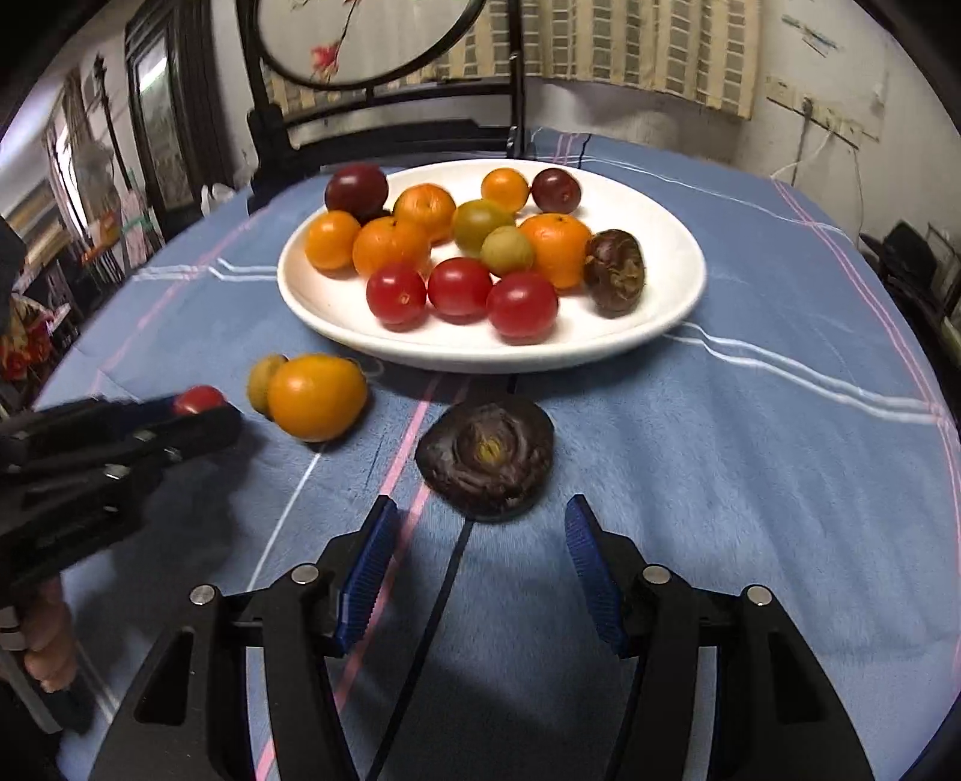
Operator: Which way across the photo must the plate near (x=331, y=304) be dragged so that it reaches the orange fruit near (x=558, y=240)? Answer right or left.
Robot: right
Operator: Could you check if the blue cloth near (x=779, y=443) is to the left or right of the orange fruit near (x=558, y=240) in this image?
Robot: right
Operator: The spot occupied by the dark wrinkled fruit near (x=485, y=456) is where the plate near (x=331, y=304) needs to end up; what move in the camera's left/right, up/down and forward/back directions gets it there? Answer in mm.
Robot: right by 84, down by 72, back by 69
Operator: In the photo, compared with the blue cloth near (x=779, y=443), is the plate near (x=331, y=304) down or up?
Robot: up
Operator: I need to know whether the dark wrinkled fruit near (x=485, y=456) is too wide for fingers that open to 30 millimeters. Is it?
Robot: Yes
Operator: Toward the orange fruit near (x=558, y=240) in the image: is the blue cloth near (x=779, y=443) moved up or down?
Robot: up
